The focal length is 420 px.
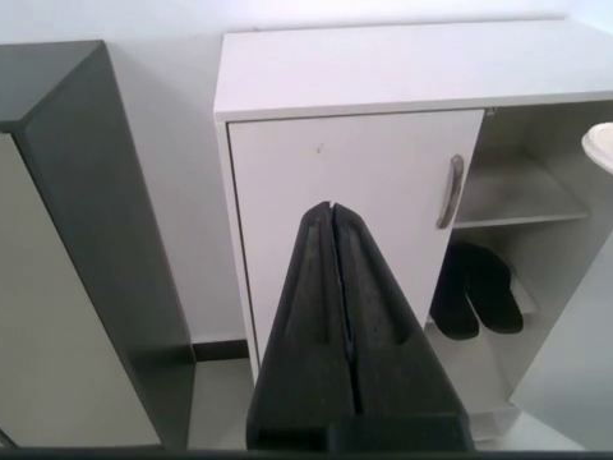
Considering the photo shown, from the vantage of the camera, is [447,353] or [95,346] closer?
[95,346]

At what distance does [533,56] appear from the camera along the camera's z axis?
1.555ft

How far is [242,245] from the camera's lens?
473mm

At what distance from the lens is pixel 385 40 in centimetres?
53.2

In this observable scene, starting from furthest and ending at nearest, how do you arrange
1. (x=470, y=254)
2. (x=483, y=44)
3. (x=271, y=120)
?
(x=470, y=254) > (x=483, y=44) > (x=271, y=120)

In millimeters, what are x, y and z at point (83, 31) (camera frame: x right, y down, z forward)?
(-310, -276, 570)

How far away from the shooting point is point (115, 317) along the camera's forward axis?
21.93 inches

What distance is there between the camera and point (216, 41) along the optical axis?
598 millimetres

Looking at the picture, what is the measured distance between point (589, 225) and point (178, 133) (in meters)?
0.623

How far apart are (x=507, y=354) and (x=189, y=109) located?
713mm

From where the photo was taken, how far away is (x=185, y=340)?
0.923m

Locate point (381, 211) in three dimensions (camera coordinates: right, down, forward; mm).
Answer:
(82, -20, 460)

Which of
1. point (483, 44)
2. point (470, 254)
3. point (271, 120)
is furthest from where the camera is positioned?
point (470, 254)

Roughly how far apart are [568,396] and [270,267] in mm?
543

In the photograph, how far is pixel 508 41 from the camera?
0.519 m

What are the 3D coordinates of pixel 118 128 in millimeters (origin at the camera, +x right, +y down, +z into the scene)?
(-278, -150, 608)

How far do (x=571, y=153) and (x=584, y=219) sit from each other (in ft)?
0.318

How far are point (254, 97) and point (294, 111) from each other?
44mm

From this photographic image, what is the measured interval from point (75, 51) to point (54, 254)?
0.875ft

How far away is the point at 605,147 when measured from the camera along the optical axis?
32.5cm

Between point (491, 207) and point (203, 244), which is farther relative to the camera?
point (203, 244)

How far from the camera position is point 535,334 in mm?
682

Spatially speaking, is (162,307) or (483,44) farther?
(162,307)
